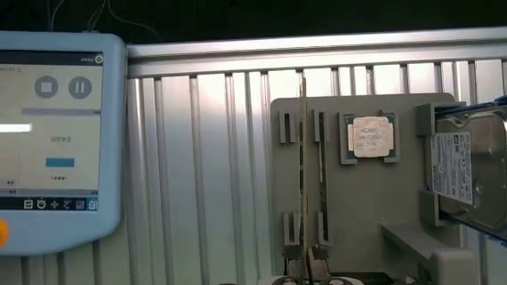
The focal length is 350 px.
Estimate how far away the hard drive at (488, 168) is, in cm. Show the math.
Actual span ~ 10.2 cm
Edges: (488, 106), (488, 233)
Apparent span = 233 - 106 = 127 px
Depth = focal length * actual span / apparent span = 350 * 10.2 / 127 = 28.1 cm
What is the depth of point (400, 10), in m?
1.238
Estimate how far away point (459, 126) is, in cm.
31.2
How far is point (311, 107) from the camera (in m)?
0.388
